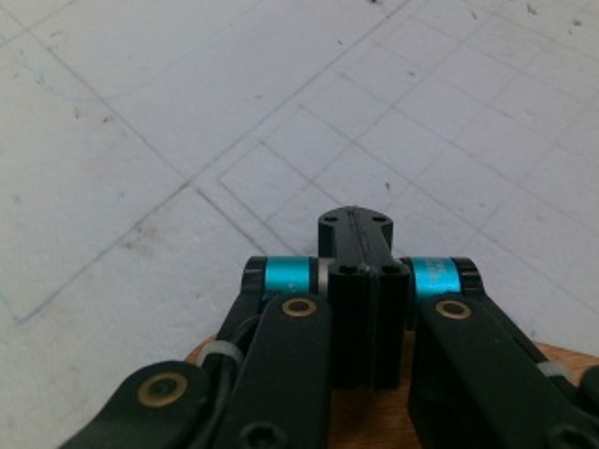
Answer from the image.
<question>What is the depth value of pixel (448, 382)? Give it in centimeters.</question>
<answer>5.5 cm</answer>
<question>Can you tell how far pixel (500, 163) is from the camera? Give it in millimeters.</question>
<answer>120 mm</answer>
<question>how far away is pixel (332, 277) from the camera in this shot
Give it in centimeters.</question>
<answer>7.1 cm</answer>
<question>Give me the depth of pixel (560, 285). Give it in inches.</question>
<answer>4.0 in</answer>
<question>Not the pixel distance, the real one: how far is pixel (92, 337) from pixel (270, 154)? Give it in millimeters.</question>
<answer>75 mm</answer>
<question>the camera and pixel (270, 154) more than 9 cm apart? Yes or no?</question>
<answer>yes</answer>
